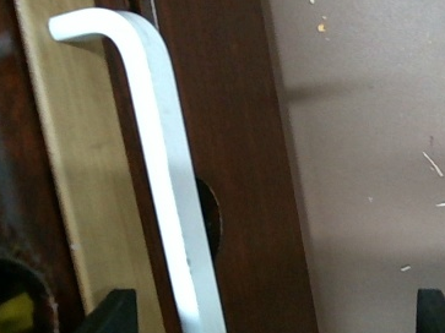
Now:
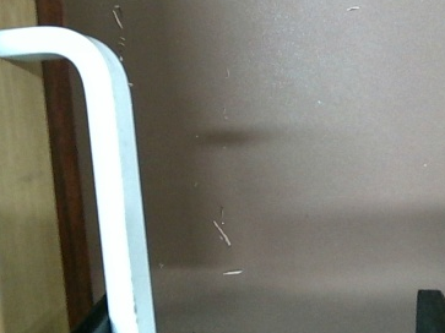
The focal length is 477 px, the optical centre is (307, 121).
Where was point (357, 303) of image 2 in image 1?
out of view
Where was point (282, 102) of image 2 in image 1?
out of view
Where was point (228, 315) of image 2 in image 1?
[443, 246]
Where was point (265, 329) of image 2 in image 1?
out of view
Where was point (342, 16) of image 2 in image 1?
out of view
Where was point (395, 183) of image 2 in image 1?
out of view
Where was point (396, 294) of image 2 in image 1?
out of view
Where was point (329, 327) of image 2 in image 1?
out of view
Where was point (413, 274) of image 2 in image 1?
out of view
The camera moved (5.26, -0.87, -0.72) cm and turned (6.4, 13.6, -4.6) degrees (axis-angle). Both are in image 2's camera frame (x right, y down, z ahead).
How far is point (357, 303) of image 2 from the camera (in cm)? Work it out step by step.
Match in image 1: out of view, so can't triangulate
Depth ≈ 27.1 cm
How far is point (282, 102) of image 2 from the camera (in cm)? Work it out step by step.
Match in image 1: out of view, so can't triangulate
Depth ≈ 27.2 cm
